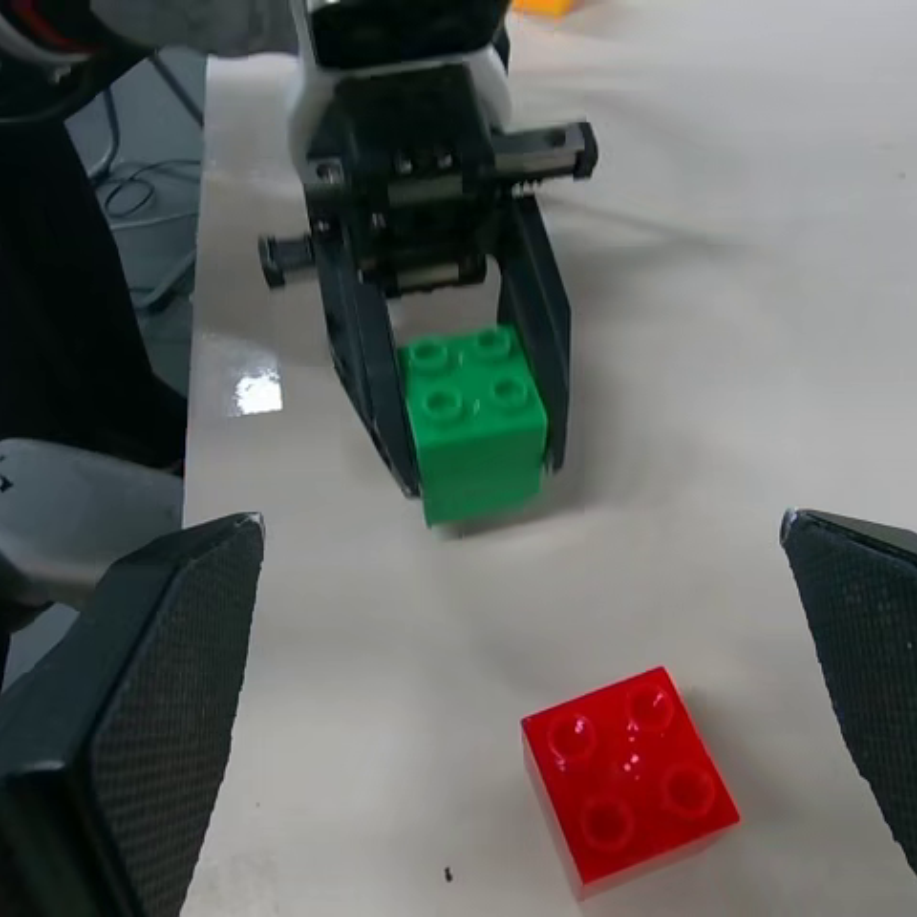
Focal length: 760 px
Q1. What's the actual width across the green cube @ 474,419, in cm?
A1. Around 3.0 centimetres across.

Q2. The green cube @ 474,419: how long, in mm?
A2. Around 46 millimetres long.

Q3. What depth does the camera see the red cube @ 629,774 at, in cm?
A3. About 13.3 centimetres from the camera.

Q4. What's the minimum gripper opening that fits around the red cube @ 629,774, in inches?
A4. Best guess: 1.2 inches.

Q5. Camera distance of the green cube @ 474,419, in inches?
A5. About 6.7 inches from the camera.

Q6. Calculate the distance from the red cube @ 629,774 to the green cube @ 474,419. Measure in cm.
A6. I get 7.9 centimetres.

